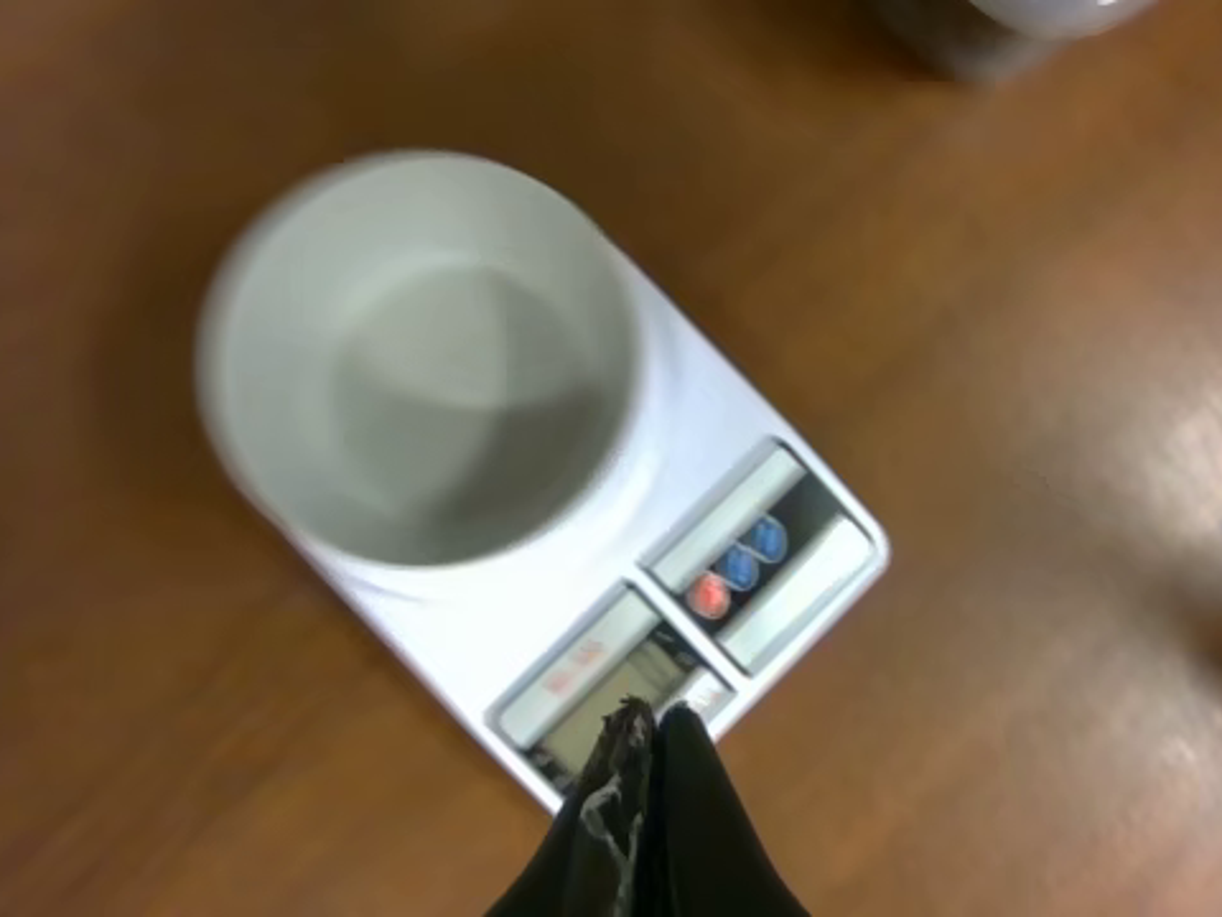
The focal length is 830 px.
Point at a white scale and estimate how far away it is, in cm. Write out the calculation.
Position in the image: (729, 571)
Endpoints: (441, 699), (768, 403)
Size in the image = sqrt((768 - 441)^2 + (699 - 403)^2) = 441 px
Actual size: about 15.2 cm
Distance = focal length * actual size / size in the image = 830 * 15.2 / 441 = 28.6 cm
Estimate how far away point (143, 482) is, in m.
0.304
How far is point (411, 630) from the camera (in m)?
0.279
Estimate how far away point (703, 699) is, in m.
0.290
